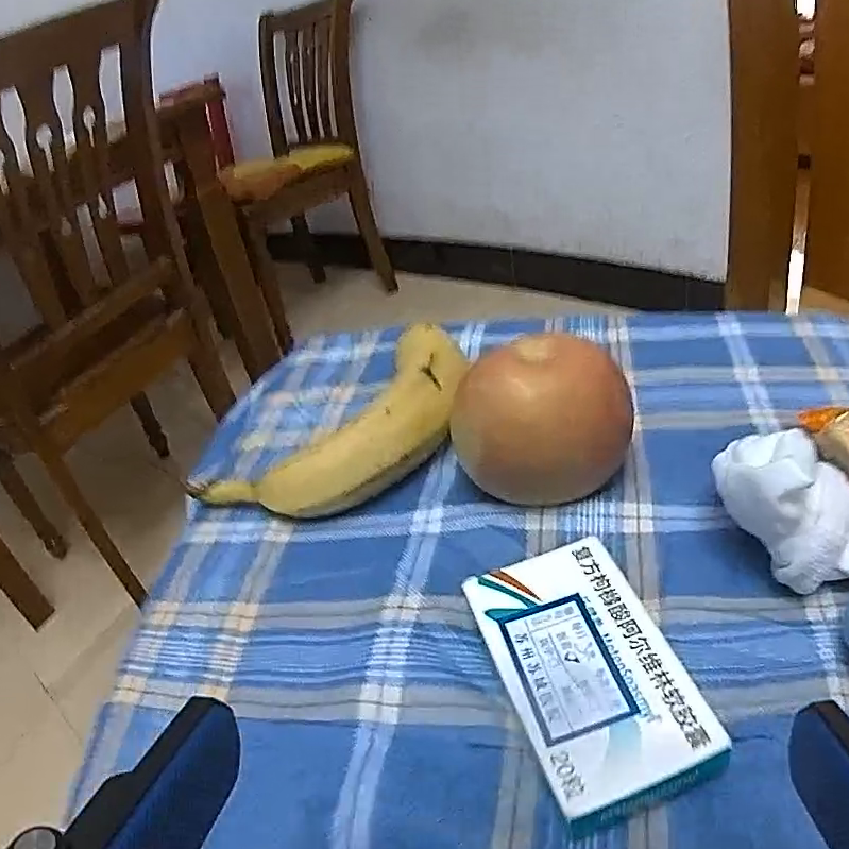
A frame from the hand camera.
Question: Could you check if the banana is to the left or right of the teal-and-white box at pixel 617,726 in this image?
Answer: left

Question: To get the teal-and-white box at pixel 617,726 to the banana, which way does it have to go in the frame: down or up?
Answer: up

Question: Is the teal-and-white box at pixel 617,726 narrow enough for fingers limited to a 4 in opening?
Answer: yes

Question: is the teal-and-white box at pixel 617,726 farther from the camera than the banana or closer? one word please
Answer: closer

